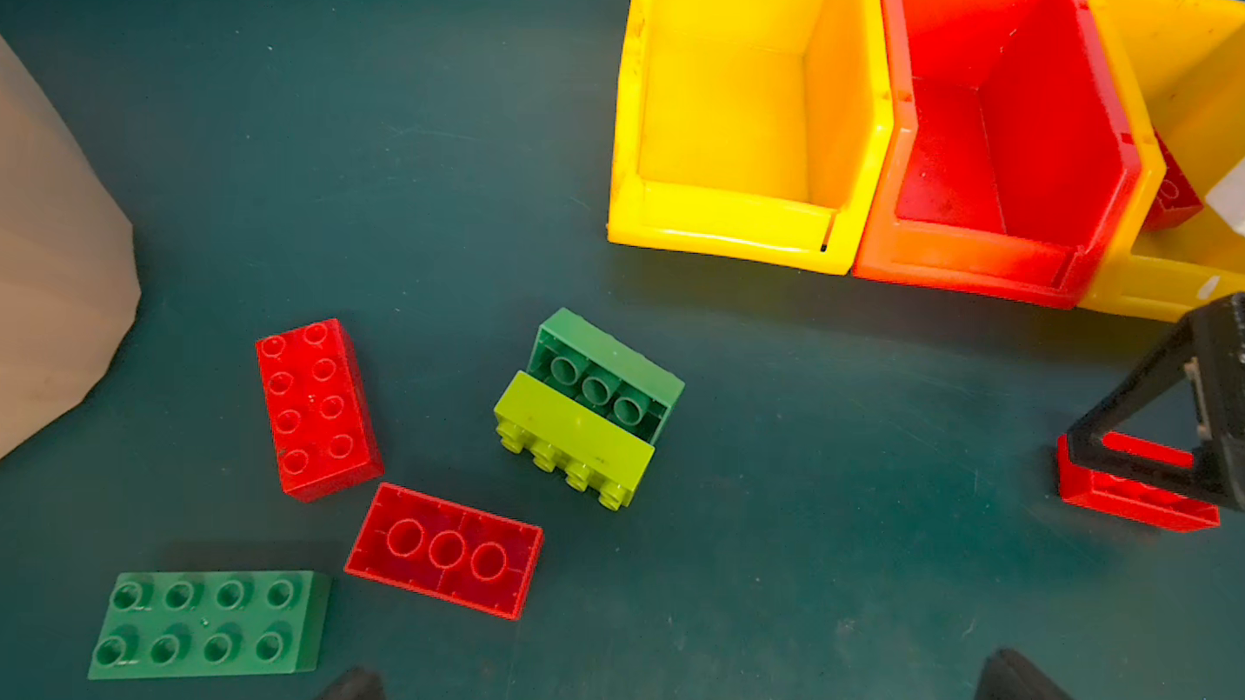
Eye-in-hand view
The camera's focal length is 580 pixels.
1. Which has the shorter real-world length, the red bin seen at [1011, 167] or the brick seen at [310, 370]?
[a] the red bin
[b] the brick
b
2. Using the wrist camera's axes, express the position of the yellow bin seen at [756, 106] relative to the brick seen at [310, 370] as left/right, up/down and forward/back distances.
[a] 20 centimeters to the right, then 14 centimeters up, then 11 centimeters forward
[b] 20 centimeters to the left, then 14 centimeters up, then 11 centimeters forward
[c] 20 centimeters to the left, then 14 centimeters down, then 11 centimeters forward
[d] 20 centimeters to the right, then 14 centimeters down, then 11 centimeters forward
a
3. In terms of the image's left and right, which way does the brick seen at [310, 370] go to reach the red bin seen at [1011, 167]?
[a] right
[b] left
a
4. In the image, is the red bin seen at [1011, 167] down or up with respect to the brick seen at [310, 370]?
[a] down
[b] up
b
